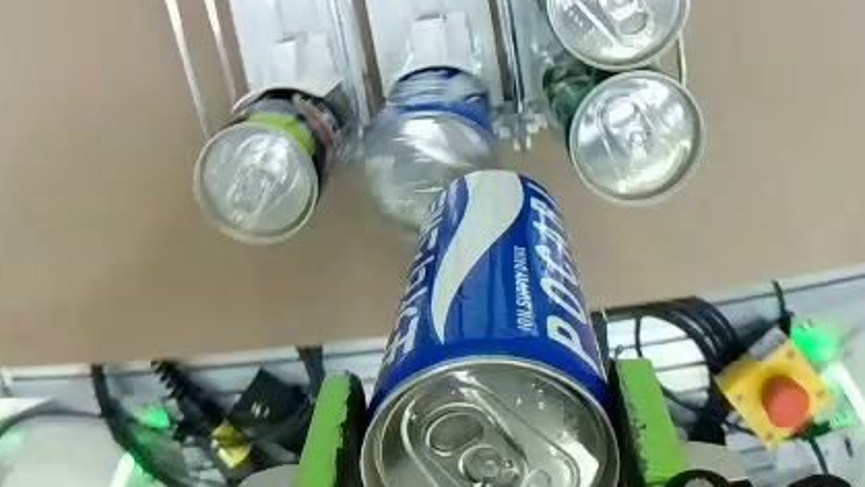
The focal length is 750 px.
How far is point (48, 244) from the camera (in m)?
0.456
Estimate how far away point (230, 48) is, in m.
0.404
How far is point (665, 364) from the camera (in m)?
0.640
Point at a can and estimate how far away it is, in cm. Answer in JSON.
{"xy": [488, 444], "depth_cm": 13.2}
